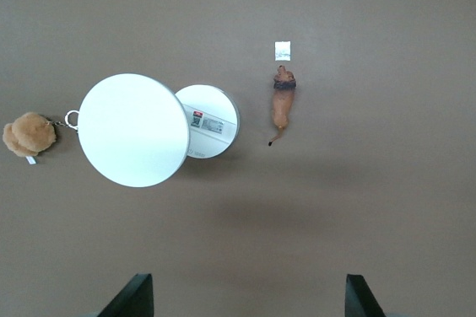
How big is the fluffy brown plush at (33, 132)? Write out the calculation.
Physical span ≈ 7.4 cm
Edges: (8, 147), (49, 123)
Span in pixels = √((49 − 8)² + (147 − 123)²) = 48 px
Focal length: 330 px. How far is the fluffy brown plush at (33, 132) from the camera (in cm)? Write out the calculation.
Distance from the camera = focal length × physical span / span in pixels = 330 × 7.4 / 48 = 50.9 cm
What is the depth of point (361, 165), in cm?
55.8
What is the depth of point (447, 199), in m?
0.567
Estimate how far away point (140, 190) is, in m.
0.575
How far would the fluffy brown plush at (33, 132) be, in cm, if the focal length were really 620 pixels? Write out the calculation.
Distance from the camera = focal length × physical span / span in pixels = 620 × 7.4 / 48 = 95.6 cm
